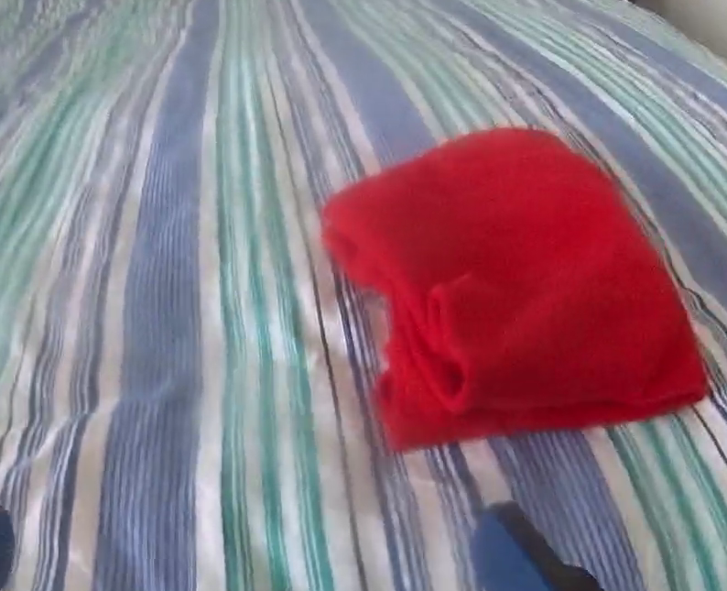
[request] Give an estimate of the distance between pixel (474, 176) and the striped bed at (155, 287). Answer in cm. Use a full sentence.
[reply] From pixel (474, 176) to the striped bed at (155, 287) it is 23.1 centimetres.
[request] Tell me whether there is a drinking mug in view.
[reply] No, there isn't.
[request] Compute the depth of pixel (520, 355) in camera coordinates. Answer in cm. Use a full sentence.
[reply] In this image, the depth of pixel (520, 355) is roughly 25.8 centimetres.
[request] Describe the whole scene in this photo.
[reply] A folded red cloth item lies on a bed-like surface covered with striped fabric in blue, green, and white. Blue and black gripper tips show at the bottom edge of the view.
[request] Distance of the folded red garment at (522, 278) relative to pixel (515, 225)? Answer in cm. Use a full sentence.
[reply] The distance of pixel (515, 225) from the folded red garment at (522, 278) is about 5.3 centimetres.
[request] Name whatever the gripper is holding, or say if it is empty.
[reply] Nothing, it is empty.
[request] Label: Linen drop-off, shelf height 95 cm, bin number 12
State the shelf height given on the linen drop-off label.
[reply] The shelf height on the label is 95 cm.
